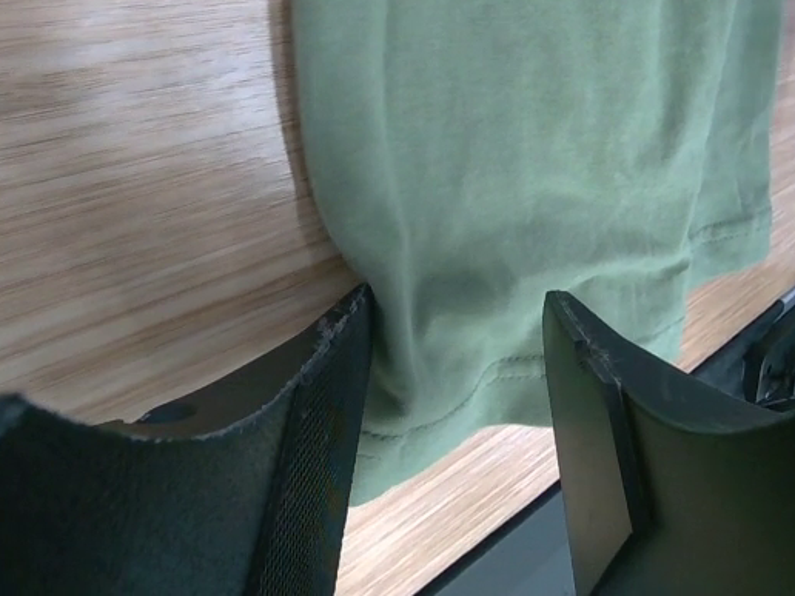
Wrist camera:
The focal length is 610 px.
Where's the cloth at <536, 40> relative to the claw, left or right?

right

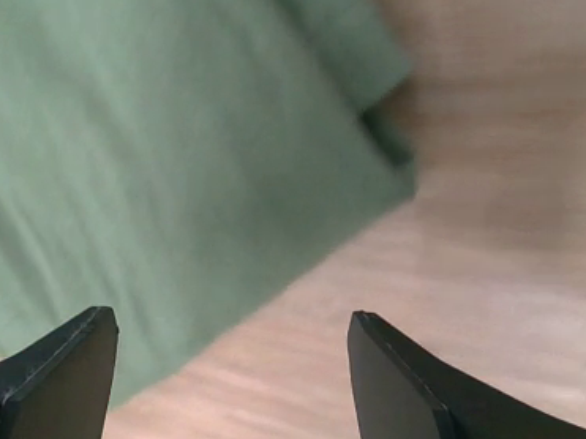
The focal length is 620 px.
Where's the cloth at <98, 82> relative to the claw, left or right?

left

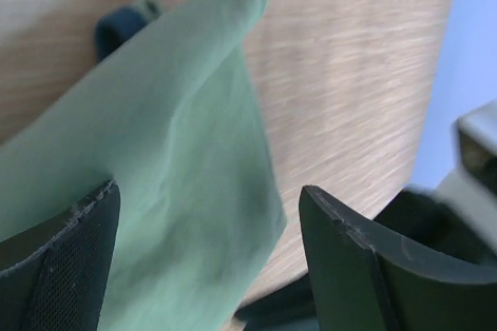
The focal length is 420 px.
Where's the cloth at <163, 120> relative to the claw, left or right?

left

